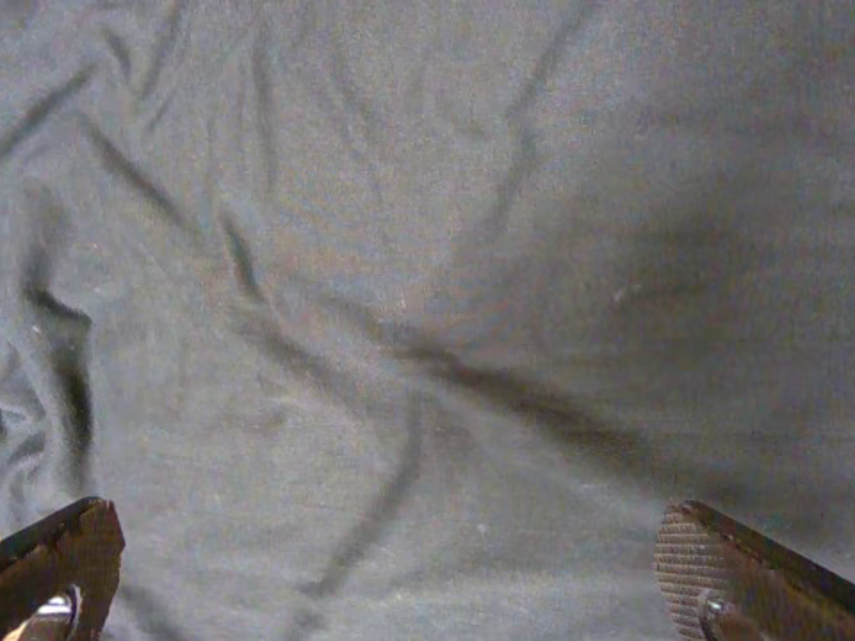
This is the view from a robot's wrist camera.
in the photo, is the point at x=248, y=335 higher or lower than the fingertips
higher
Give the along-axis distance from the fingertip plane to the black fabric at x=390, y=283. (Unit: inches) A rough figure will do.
5 in
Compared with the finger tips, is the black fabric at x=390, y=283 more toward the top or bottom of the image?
top
